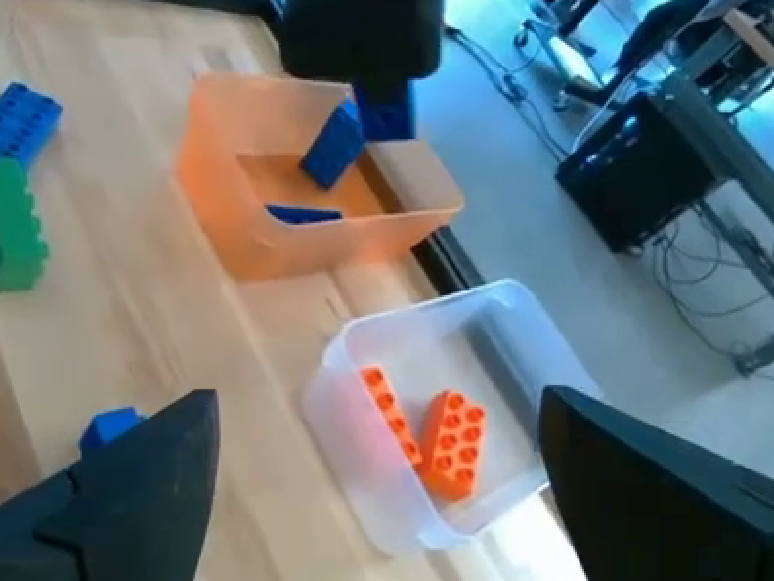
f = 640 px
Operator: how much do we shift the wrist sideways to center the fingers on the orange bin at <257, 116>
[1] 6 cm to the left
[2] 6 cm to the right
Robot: 1
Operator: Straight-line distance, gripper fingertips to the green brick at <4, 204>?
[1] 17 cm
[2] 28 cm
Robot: 2
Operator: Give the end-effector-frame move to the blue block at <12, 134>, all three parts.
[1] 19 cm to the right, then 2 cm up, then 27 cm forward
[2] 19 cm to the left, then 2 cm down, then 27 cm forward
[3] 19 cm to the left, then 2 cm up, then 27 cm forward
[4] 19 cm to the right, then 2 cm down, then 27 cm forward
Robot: 3
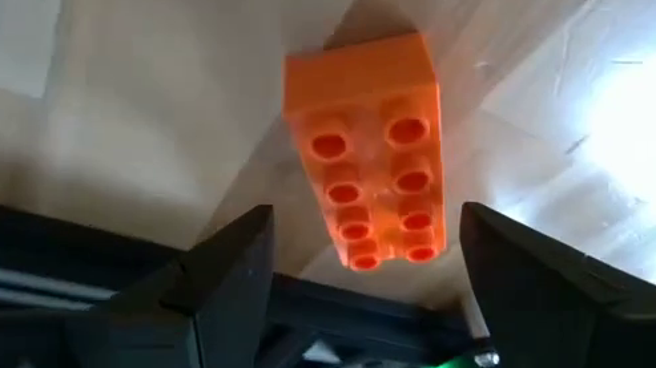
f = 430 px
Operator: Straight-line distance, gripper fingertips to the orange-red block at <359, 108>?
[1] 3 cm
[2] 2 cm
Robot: 1
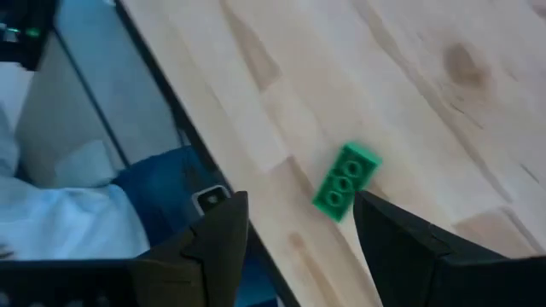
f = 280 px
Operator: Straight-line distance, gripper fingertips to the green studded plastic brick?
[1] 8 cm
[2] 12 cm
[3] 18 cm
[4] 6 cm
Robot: 2
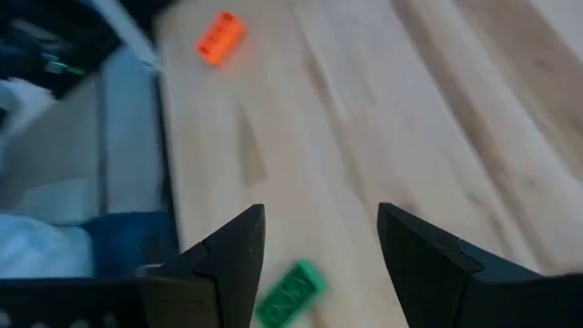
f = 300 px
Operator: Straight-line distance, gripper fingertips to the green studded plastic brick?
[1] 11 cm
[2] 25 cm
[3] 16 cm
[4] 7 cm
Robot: 3
